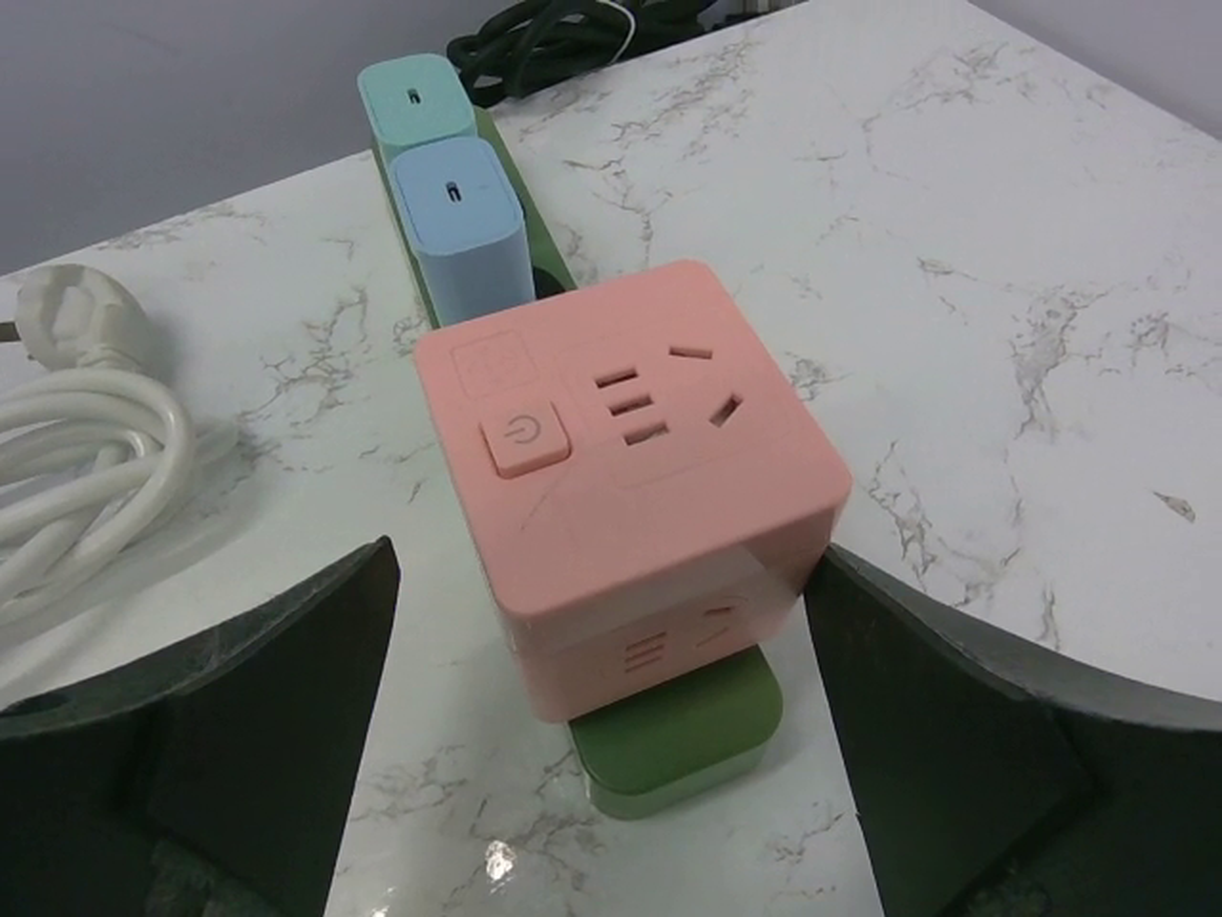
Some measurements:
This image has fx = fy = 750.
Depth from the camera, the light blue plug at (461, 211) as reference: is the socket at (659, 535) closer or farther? Closer.
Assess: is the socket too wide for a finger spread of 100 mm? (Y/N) N.
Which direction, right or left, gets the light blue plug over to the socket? Right.
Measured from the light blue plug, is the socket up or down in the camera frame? Down.
